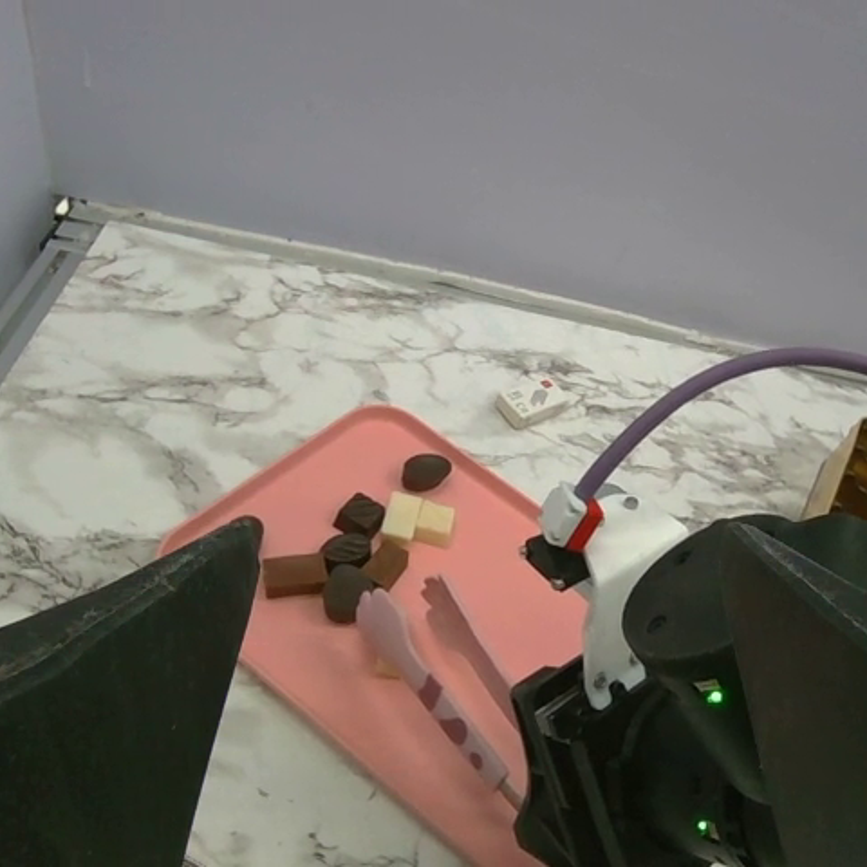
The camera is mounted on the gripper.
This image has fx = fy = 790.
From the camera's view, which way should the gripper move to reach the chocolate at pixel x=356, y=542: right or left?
left
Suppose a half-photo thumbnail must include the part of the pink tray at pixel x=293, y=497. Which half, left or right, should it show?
left
